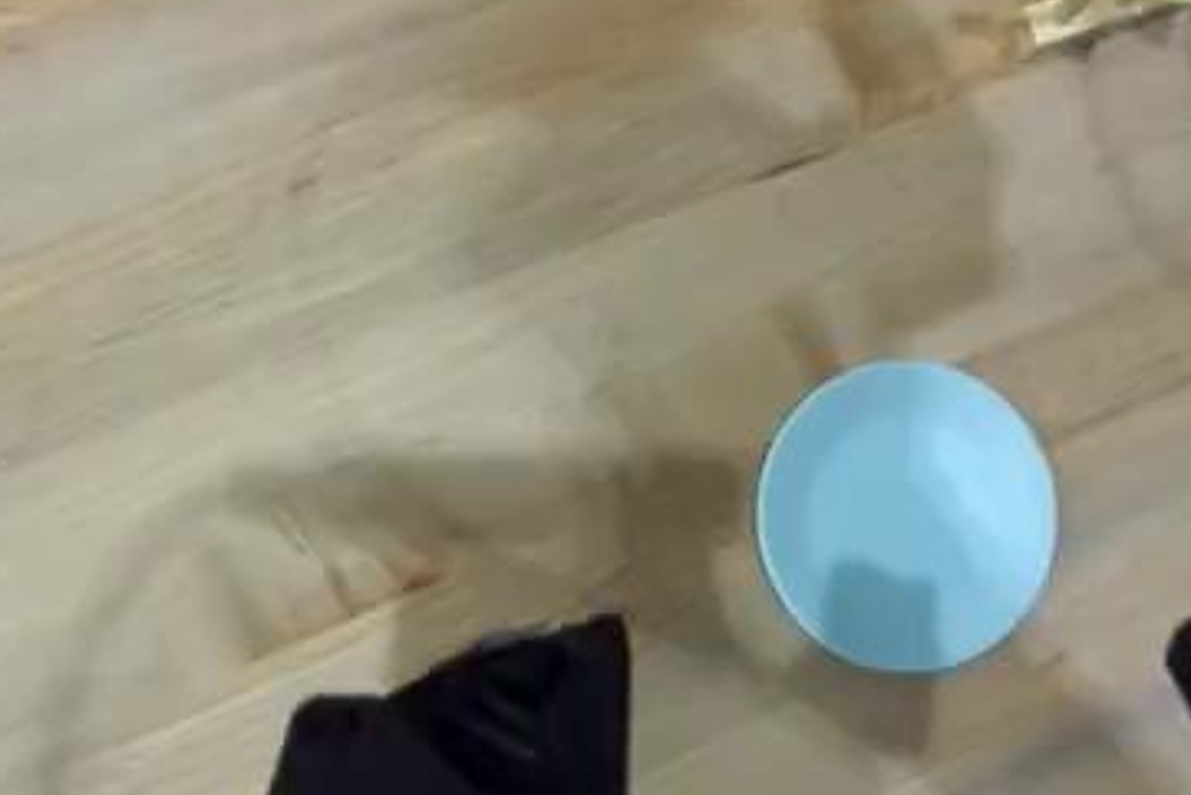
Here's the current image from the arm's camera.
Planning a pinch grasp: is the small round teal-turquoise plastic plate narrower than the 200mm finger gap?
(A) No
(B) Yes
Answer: (B) Yes
